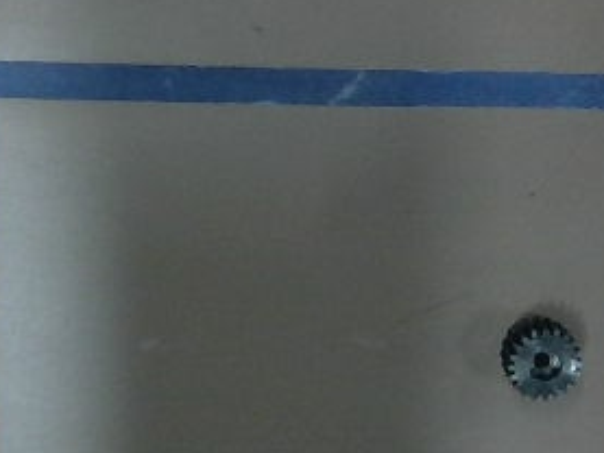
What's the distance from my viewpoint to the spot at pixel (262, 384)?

Roughly 29.3 centimeters from the viewpoint.

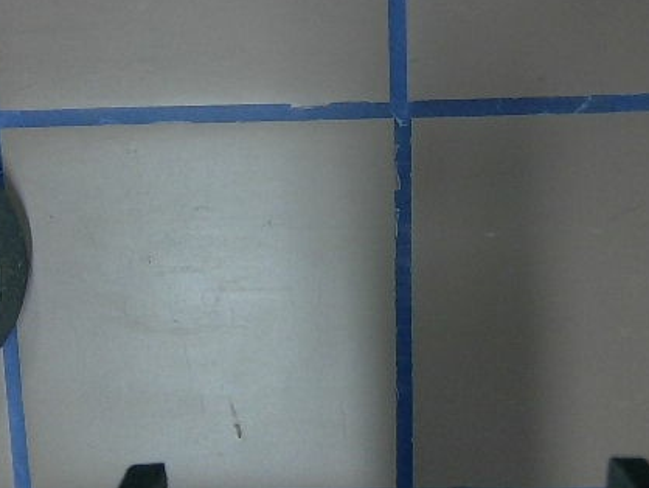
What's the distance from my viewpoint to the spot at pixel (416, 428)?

Roughly 44.8 centimeters from the viewpoint.

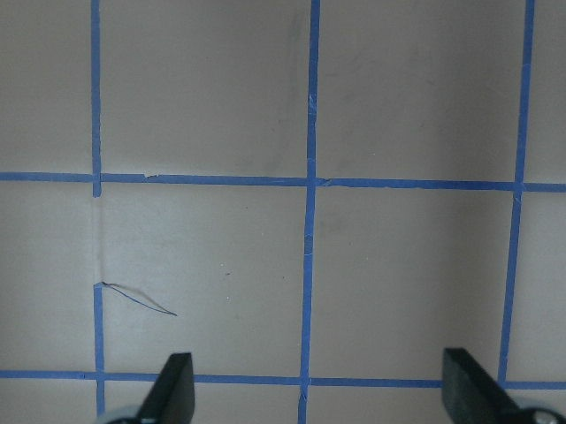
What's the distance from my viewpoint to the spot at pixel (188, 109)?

Roughly 46.4 centimeters from the viewpoint.

